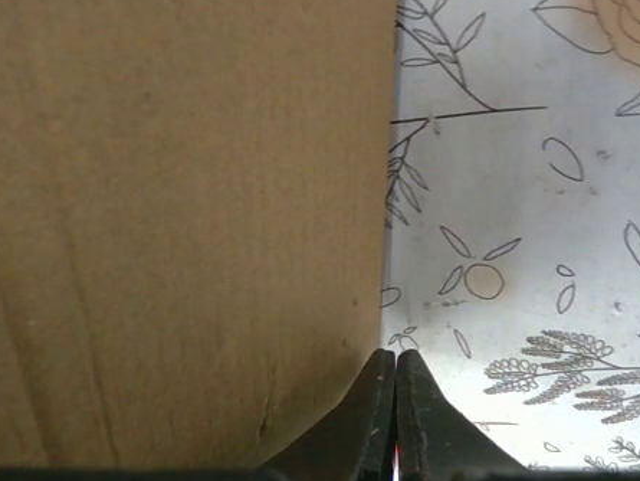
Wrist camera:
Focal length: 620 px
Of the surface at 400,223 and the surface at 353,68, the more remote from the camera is the surface at 400,223.
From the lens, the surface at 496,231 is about 5 in away.
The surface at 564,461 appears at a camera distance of 6 in.
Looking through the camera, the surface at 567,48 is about 4 in away.
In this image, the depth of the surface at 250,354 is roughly 4 in.
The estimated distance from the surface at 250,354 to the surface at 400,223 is 2 in.
